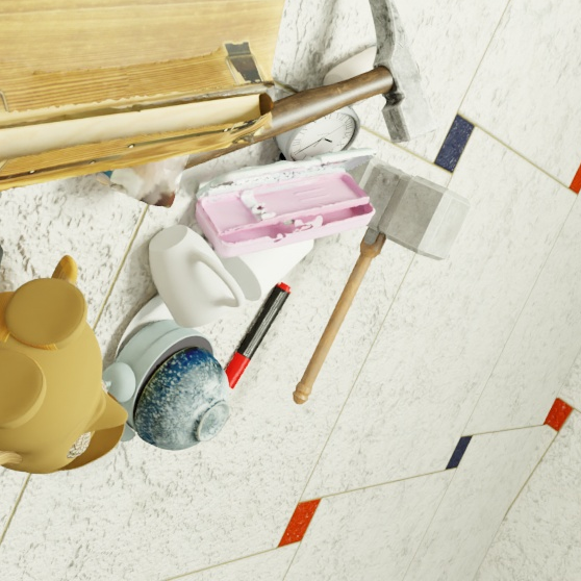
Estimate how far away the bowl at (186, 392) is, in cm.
98.9
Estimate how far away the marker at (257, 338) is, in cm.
118.8
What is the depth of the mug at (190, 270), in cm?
95.8
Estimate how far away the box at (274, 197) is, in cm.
100.7
